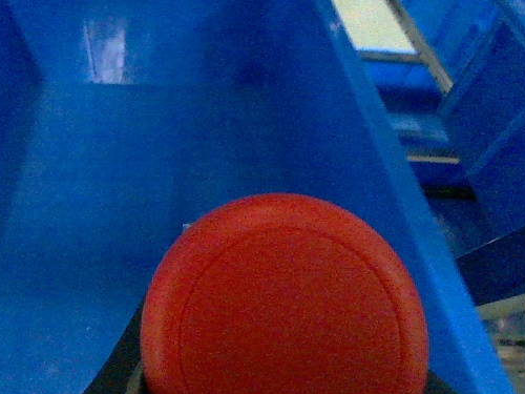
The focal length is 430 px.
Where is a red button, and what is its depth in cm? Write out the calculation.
Location: (286, 311)
Edge pixels: (143, 306), (422, 306)
Apparent span = 422 - 143 = 279 px
Actual span ~ 4.3 cm
Distance = focal length * actual span / apparent span = 430 * 4.3 / 279 = 6.6 cm
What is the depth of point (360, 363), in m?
0.06
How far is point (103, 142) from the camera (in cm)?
51.1
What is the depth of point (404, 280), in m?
0.06
